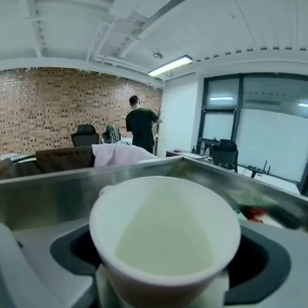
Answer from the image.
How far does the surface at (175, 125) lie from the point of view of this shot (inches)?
132.7
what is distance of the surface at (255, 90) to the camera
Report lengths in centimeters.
179.1
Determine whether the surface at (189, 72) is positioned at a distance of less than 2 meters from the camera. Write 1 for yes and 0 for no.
0
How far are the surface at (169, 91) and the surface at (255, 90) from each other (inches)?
95.5
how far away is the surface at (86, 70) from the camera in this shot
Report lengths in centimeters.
231.5
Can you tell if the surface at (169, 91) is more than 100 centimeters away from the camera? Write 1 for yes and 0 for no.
1
